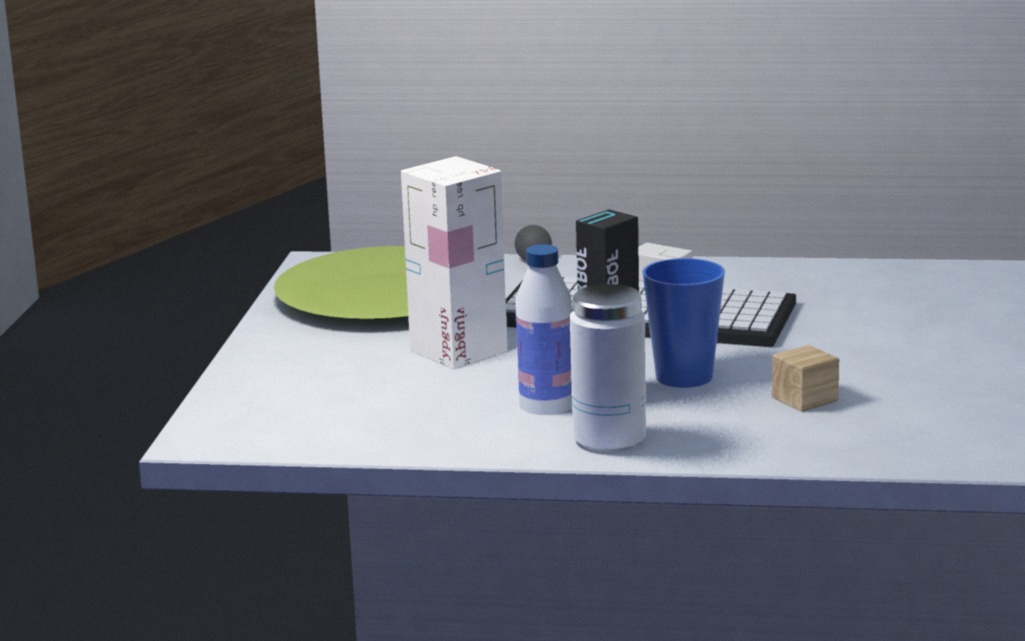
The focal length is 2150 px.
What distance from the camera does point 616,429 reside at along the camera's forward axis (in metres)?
1.940

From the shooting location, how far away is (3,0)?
4874 mm

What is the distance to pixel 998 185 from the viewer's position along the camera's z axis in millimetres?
2643

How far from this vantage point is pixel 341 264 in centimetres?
243.8

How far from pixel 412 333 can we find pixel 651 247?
1.111 ft

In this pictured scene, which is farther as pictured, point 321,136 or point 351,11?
point 321,136

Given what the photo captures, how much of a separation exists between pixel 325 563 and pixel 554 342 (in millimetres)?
1838

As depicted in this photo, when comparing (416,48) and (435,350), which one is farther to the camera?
(416,48)

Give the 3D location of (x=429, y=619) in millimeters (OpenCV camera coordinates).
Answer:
(-114, 412, 2963)

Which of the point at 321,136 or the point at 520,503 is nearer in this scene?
the point at 520,503

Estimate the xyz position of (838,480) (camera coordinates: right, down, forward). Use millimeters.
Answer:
(285, 140, 1886)

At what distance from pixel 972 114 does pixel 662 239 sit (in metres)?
0.412

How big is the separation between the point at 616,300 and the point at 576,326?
0.043m

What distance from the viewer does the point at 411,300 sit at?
2186 millimetres

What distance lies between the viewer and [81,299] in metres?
5.120

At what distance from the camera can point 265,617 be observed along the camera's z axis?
11.787ft

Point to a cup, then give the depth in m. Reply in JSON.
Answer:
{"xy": [684, 318], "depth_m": 2.059}

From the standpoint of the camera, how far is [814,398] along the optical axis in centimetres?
203.0

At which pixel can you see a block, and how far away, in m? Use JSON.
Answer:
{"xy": [805, 377], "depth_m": 2.015}
